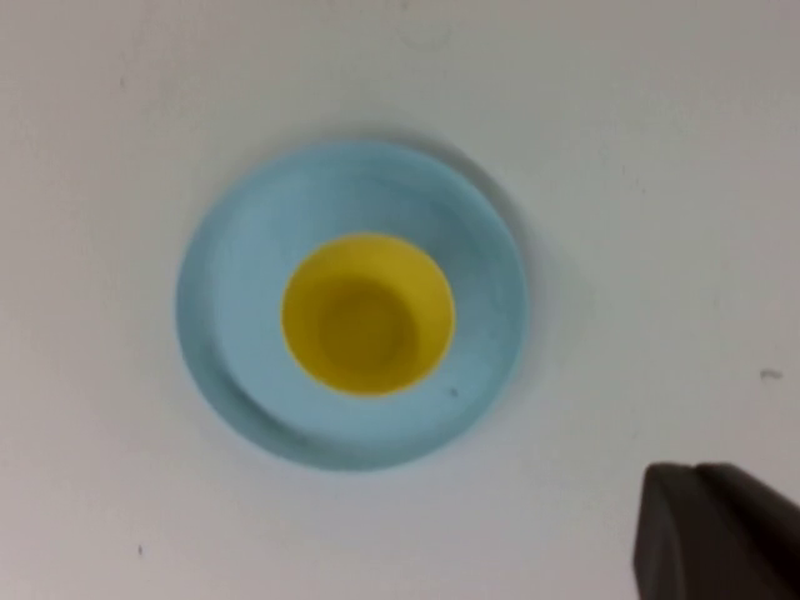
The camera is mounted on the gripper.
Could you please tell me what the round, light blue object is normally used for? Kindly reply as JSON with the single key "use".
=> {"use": "holding or serving food"}
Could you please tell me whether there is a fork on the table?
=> No, there isn't.
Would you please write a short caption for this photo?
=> Yellow cup on a blue plate
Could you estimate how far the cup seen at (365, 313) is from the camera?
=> 40.4 centimetres
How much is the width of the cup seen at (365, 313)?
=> 9.2 centimetres
